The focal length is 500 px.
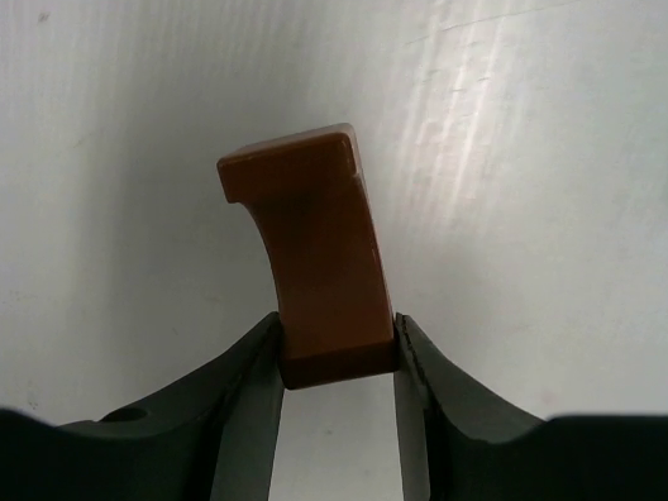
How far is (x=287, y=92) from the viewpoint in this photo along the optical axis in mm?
161

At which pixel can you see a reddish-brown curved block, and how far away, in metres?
(318, 252), 0.126 metres

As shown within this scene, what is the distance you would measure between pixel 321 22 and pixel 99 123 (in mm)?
78

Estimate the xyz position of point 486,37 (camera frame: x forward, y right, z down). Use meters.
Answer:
(0.155, 0.048, -0.067)

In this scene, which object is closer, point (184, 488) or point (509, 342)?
point (184, 488)

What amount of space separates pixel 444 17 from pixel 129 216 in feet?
0.40

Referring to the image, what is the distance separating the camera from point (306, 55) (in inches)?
6.22

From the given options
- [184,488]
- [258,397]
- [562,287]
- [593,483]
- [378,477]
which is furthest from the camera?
[378,477]

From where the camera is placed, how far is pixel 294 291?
12.8cm

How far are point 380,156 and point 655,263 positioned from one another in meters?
0.11

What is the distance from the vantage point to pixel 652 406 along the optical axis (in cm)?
18.8

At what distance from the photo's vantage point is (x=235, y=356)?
0.11 m

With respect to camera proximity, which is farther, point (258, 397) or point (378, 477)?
point (378, 477)

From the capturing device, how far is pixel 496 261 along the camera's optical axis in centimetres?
17.4

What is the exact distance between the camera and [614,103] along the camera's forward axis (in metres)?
0.16

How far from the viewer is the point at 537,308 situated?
178mm

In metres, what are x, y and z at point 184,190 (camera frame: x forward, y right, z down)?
(0.170, -0.050, -0.020)

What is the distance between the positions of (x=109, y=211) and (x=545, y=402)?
0.18 meters
